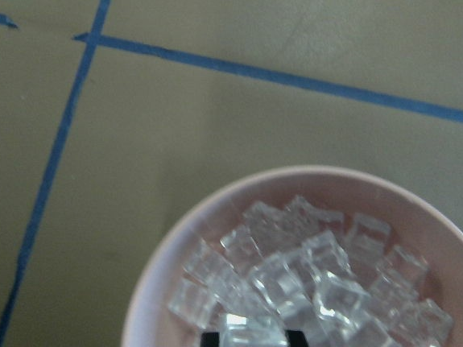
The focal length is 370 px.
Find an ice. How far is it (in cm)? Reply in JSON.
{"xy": [192, 303], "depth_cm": 24.1}
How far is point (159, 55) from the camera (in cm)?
32.5
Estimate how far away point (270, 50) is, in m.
0.319
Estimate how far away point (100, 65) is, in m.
0.327
